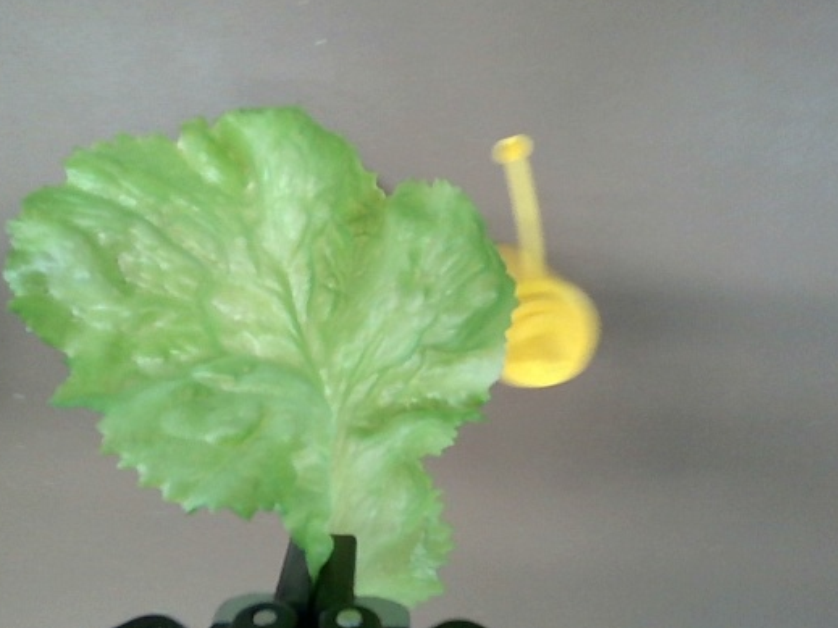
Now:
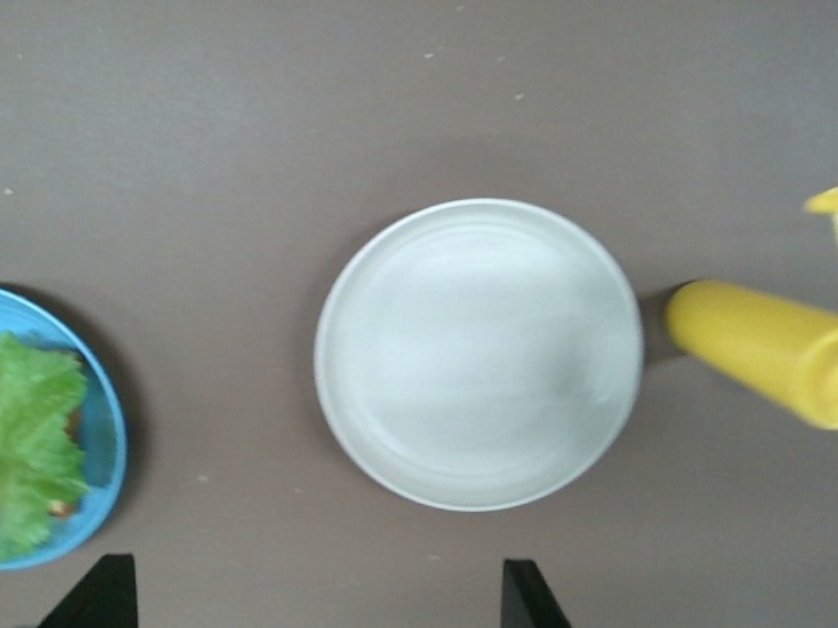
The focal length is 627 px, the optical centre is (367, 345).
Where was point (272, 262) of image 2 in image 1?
hidden
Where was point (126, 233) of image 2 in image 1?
out of view
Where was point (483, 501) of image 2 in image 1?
hidden
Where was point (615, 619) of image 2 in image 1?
hidden
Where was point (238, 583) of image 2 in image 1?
[50, 502]
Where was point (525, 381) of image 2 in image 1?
hidden
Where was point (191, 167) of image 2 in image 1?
[5, 89]
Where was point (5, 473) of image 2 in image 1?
out of view
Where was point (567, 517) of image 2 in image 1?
hidden
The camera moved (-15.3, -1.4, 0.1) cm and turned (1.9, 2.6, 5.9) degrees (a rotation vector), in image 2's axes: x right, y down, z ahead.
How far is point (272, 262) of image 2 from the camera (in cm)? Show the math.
Match in image 1: hidden, so can't triangulate
Depth ≈ 39.7 cm
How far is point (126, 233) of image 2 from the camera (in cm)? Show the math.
Match in image 1: out of view, so can't triangulate
Depth ≈ 39.6 cm
